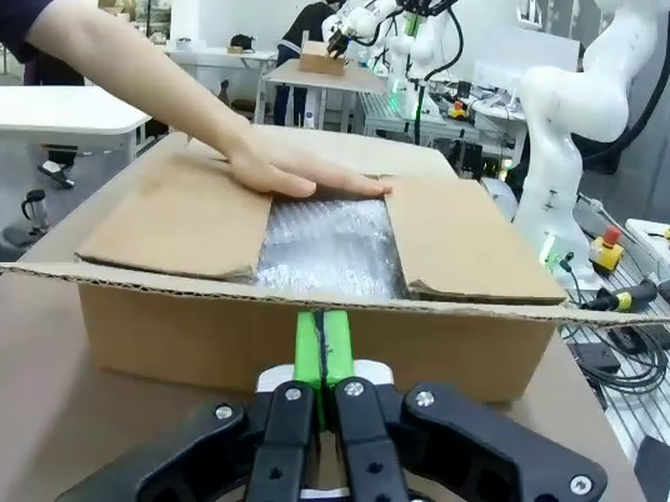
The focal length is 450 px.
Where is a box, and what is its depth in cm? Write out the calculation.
Position in the image: (314, 59)
Opposite edges: (301, 55), (344, 60)
Apparent size = sqrt((344 - 301)^2 + (60 - 55)^2) = 43 px
Real size ≈ 24.3 cm
Depth = focal length * real size / apparent size = 450 * 24.3 / 43 = 254.3 cm
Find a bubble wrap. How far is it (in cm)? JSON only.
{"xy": [331, 246], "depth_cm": 35.1}
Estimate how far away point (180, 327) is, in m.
0.299
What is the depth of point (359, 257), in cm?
33.9
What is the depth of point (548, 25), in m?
4.319
